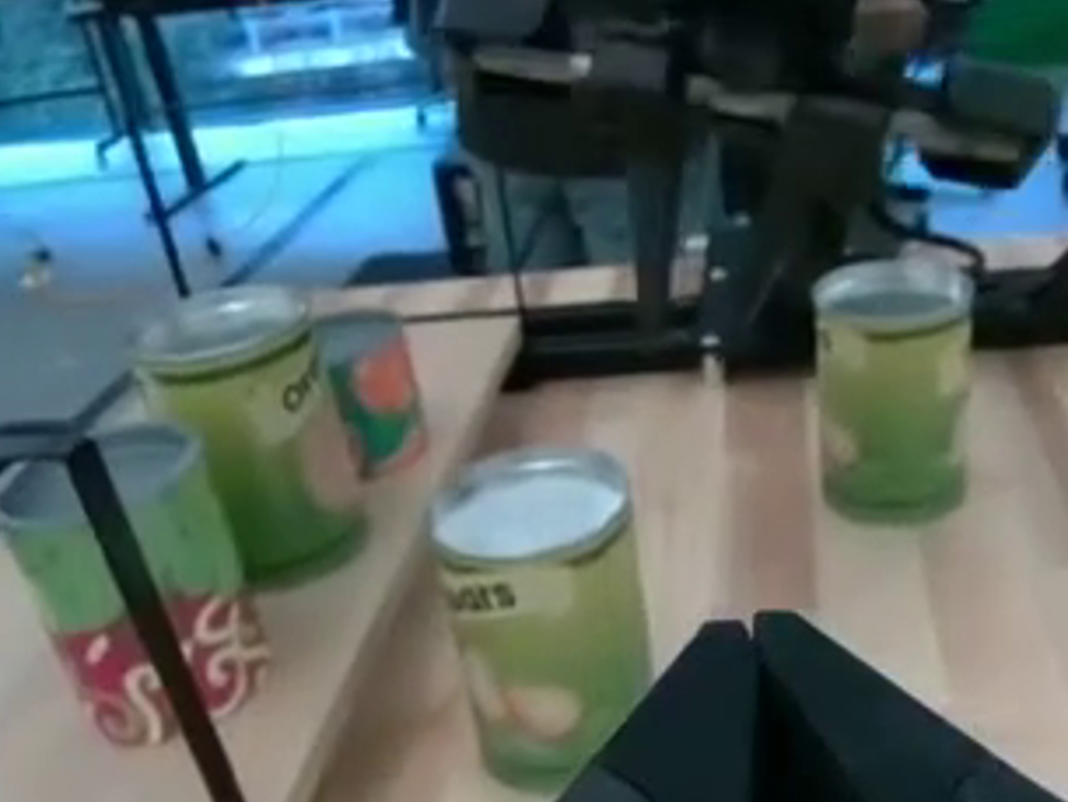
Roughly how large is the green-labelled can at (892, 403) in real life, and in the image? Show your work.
Actual size ≈ 11.4 cm
Endpoints: (892, 260), (892, 520)
Size in pixels = 520 - 260 = 260 px
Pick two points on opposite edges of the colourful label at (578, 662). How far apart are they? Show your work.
Actual size ≈ 6.0 cm
Endpoints: (468, 684), (650, 648)
Size in pixels = sqrt((650 - 468)^2 + (684 - 648)^2) = 186 px
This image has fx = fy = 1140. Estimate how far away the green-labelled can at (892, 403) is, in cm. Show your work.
Depth = focal length * actual size / size in pixels = 1140 * 11.4 / 260 = 50.0 cm
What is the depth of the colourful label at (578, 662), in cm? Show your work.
Depth = focal length * actual size / size in pixels = 1140 * 6.0 / 186 = 36.8 cm
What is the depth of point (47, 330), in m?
3.148
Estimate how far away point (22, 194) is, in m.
4.373
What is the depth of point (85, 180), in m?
4.285
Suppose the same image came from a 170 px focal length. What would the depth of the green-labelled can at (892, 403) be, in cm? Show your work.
Depth = focal length * actual size / size in pixels = 170 * 11.4 / 260 = 7.5 cm
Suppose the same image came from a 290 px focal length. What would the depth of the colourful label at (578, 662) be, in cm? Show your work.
Depth = focal length * actual size / size in pixels = 290 * 6.0 / 186 = 9.4 cm
